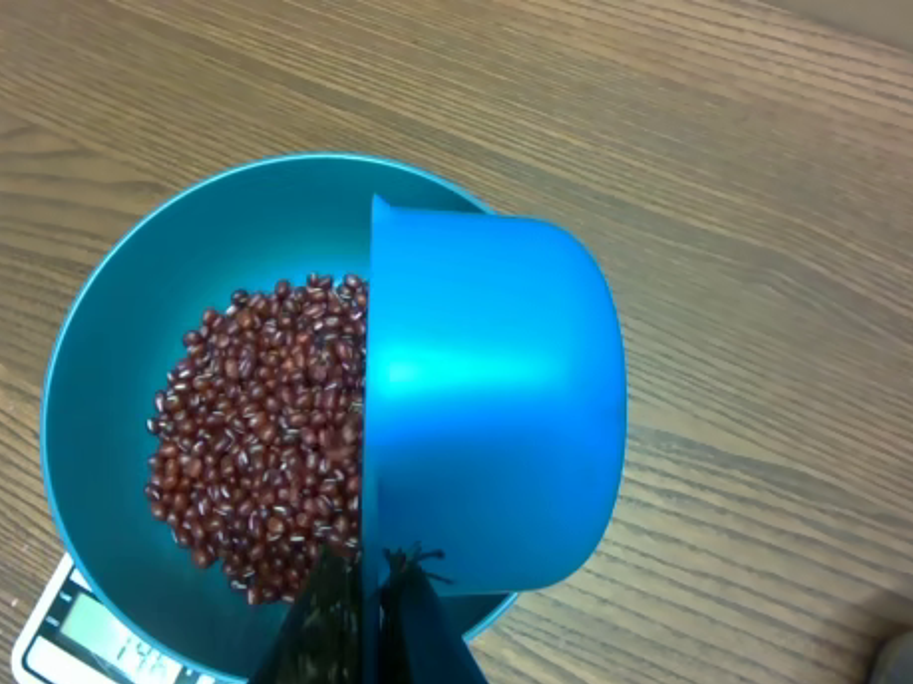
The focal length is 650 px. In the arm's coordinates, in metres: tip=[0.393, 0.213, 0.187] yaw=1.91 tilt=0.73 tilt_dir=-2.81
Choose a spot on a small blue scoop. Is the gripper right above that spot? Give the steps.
Small blue scoop: at (494, 420)
Spot straight below the gripper: (382, 566)
Error right in the image ≈ 0.018 m
Error up in the image ≈ 0.026 m
Image right, in the arm's axes = (cos(yaw), sin(yaw)) = (cos(1.91), sin(1.91)) = (-0.333, 0.943)
Image up, in the arm's axes = (-sin(yaw), cos(yaw)) = (-0.943, -0.333)
Move = error right · image right + error up · image up = 0.018 · (-0.333, 0.943) + 0.026 · (-0.943, -0.333) = (-0.031, 0.008) m
Target = tip + move = (0.393, 0.213) + (-0.031, 0.008) = (0.362, 0.221) m
Distance to move = √((-0.031)² + 0.008²) = 0.032 m
Lined up (within 0.02 m)? 0.032 ≥ 0.02, so no
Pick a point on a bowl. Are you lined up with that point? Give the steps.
Bowl: at (267, 225)
Spot straight below the gripper: (382, 566)
Error right in the image ≈ -0.044 m
Error up in the image ≈ 0.123 m
Image right, in the arm's axes = (cos(yaw), sin(yaw)) = (cos(1.91), sin(1.91)) = (-0.333, 0.943)
Image up, in the arm's axes = (-sin(yaw), cos(yaw)) = (-0.943, -0.333)
Move = error right · image right + error up · image up = -0.044 · (-0.333, 0.943) + 0.123 · (-0.943, -0.333) = (-0.101, -0.082) m
Target = tip + move = (0.393, 0.213) + (-0.101, -0.082) = (0.292, 0.131) m
Distance to move = √((-0.101)² + (-0.082)²) = 0.130 m
Lined up (within 0.02 m)? 0.130 ≥ 0.02, so no
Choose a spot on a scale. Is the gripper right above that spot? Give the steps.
Scale: at (86, 667)
Spot straight below the gripper: (382, 566)
Error right in the image ≈ -0.117 m
Error up in the image ≈ -0.038 m
Image right, in the arm's axes = (cos(yaw), sin(yaw)) = (cos(1.91), sin(1.91)) = (-0.333, 0.943)
Image up, in the arm's axes = (-sin(yaw), cos(yaw)) = (-0.943, -0.333)
Move = error right · image right + error up · image up = -0.117 · (-0.333, 0.943) + (-0.038) · (-0.943, -0.333) = (0.075, -0.098) m
Target = tip + move = (0.393, 0.213) + (0.075, -0.098) = (0.468, 0.115) m
Distance to move = √(0.075² + (-0.098)²) = 0.123 m
Lined up (within 0.02 m)? 0.123 ≥ 0.02, so no
